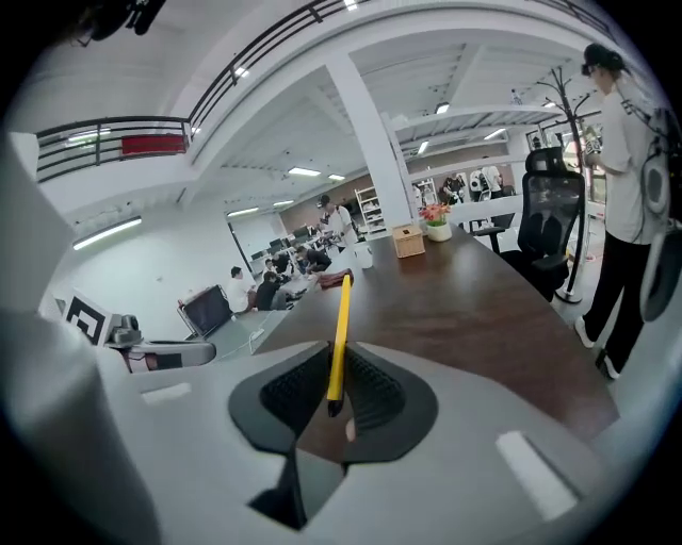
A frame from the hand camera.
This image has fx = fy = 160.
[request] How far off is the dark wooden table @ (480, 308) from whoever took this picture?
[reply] roughly 0.29m
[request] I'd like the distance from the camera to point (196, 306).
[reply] roughly 2.07m
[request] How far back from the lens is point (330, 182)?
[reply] roughly 4.62m
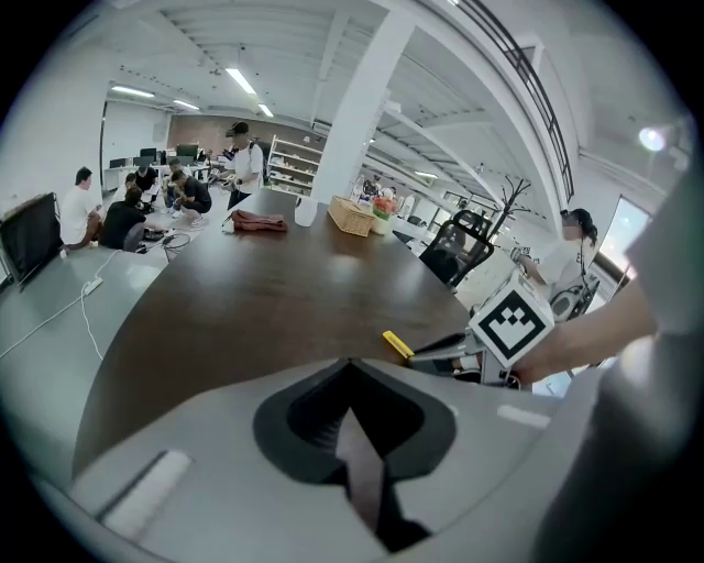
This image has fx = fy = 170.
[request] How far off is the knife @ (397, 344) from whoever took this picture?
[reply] roughly 0.25m
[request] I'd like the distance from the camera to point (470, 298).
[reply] roughly 3.10m
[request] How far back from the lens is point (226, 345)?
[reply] roughly 0.16m
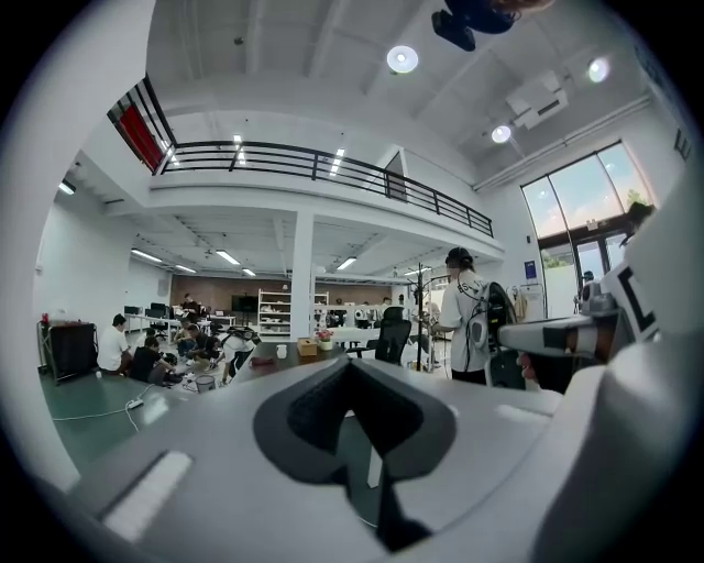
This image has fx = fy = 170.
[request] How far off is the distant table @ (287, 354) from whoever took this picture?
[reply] roughly 1.19m
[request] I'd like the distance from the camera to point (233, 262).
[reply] roughly 3.47m
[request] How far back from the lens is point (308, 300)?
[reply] roughly 1.80m
